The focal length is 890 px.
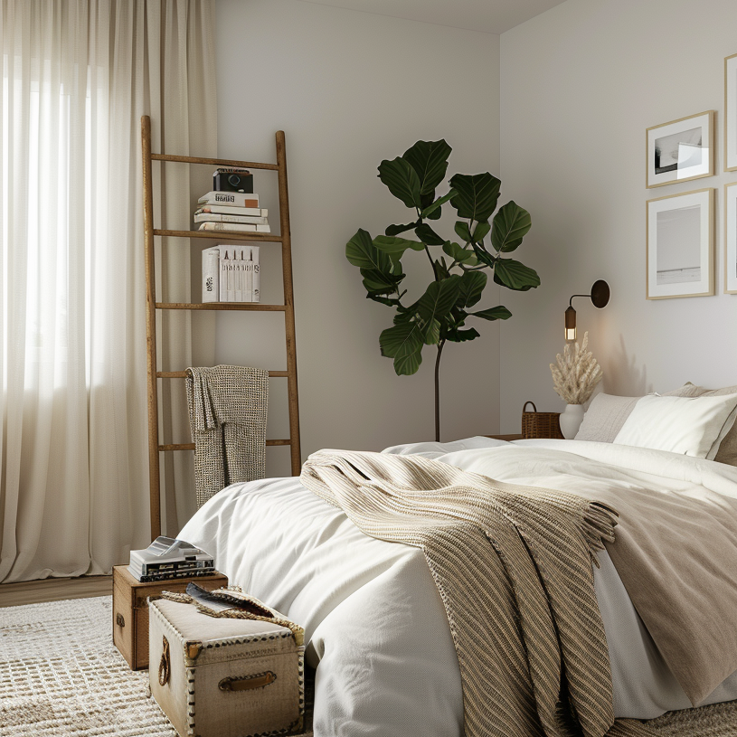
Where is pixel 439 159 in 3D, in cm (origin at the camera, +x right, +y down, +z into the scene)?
(35, -105, 444)

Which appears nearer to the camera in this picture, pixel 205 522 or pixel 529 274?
pixel 205 522

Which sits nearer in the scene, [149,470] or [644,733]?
[644,733]

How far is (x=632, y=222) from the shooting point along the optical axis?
4.26m

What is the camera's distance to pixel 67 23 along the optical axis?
416cm

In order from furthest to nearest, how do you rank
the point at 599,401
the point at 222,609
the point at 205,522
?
the point at 599,401 → the point at 205,522 → the point at 222,609

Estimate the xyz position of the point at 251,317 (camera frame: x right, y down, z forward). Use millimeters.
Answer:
(-600, -261, 4565)

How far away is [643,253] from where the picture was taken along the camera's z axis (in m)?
4.20

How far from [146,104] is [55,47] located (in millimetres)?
474

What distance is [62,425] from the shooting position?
4.13m

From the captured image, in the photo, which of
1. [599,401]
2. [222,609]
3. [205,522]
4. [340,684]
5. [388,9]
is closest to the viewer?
[340,684]

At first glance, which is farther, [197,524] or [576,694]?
[197,524]

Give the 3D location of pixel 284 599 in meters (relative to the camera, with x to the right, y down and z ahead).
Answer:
(-0.22, 0.62, 2.38)

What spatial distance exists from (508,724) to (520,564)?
35cm

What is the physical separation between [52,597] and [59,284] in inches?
55.9

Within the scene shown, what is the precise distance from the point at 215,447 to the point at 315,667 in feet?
6.88

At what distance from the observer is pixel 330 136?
4760 millimetres

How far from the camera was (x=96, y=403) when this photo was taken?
418 centimetres

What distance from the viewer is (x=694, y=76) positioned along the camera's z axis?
12.8ft

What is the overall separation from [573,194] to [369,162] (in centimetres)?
111

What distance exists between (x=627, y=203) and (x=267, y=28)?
6.73 ft

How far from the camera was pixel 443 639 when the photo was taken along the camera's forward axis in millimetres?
1968

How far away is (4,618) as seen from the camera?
10.7 ft
